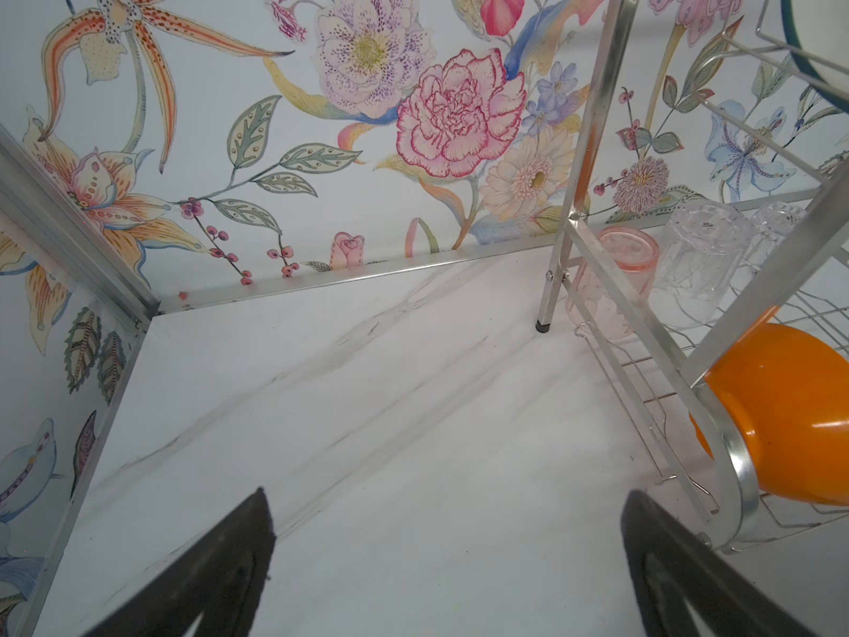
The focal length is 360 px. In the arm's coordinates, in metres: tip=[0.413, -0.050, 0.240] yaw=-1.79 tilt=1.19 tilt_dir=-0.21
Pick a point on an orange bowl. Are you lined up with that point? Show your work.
Orange bowl: pixel (800, 403)
Going straight down, the gripper lands at: (451, 604)
Error right in the image ≈ 0.213 m
Error up in the image ≈ 0.078 m
Image right, in the arm's axes = (cos(yaw), sin(yaw)) = (cos(-1.79), sin(-1.79)) = (-0.217, -0.976)
Image up, in the arm's axes = (-sin(yaw), cos(yaw)) = (0.976, -0.217)
Move = error right × image right + error up × image up = 0.213 × (-0.217, -0.976) + 0.078 × (0.976, -0.217) = (0.030, -0.225) m
Goal = tip + move = (0.413, -0.050) + (0.030, -0.225) = (0.443, -0.275) m
Length of the move = √(0.030² + (-0.225)²) = 0.227 m
Lined up (within 0.02 m)? 0.227 ≥ 0.02, so no
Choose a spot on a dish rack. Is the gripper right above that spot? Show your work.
Dish rack: pixel (741, 516)
Going straight down, the gripper lands at: (451, 604)
Error right in the image ≈ 0.154 m
Error up in the image ≈ 0.024 m
Image right, in the arm's axes = (cos(yaw), sin(yaw)) = (cos(-1.79), sin(-1.79)) = (-0.217, -0.976)
Image up, in the arm's axes = (-sin(yaw), cos(yaw)) = (0.976, -0.217)
Move = error right × image right + error up × image up = 0.154 × (-0.217, -0.976) + 0.024 × (0.976, -0.217) = (-0.010, -0.156) m
Goal = tip + move = (0.413, -0.050) + (-0.010, -0.156) = (0.403, -0.206) m
Length of the move = √((-0.010)² + (-0.156)²) = 0.156 m
Lined up (within 0.02 m)? 0.156 ≥ 0.02, so no
